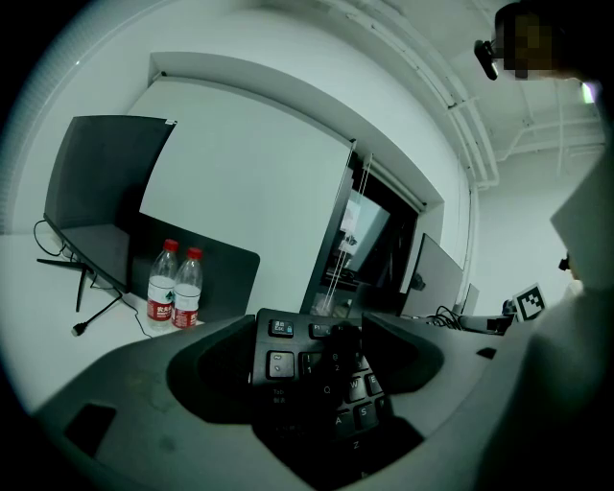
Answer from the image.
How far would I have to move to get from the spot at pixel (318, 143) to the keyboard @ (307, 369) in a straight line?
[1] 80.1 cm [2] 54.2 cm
[1] 80.1 cm
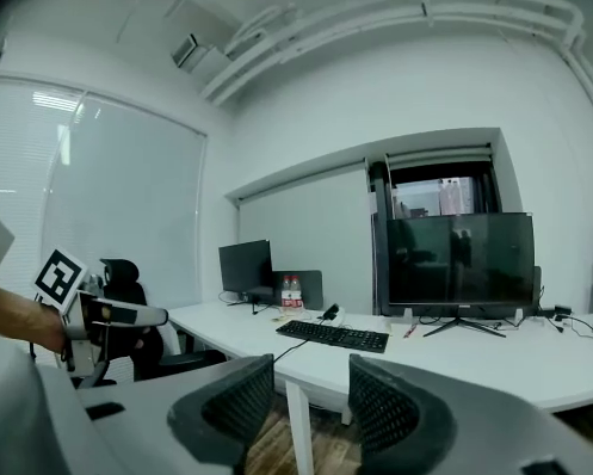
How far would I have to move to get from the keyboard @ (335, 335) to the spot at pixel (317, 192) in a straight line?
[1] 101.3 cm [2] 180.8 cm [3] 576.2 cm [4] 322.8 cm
[1] 101.3 cm
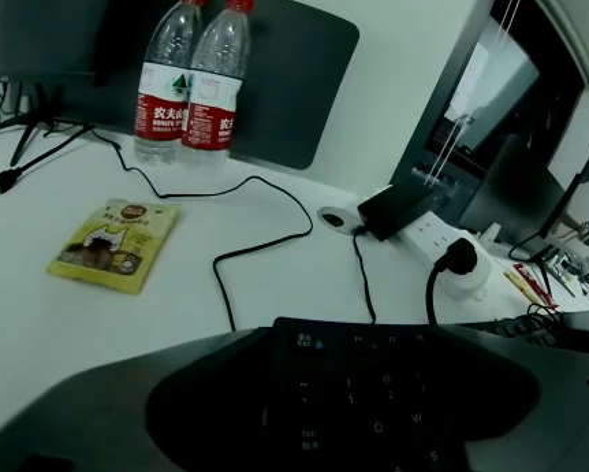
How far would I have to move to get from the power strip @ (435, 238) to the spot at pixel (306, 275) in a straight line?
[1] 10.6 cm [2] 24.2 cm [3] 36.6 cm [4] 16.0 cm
[4] 16.0 cm
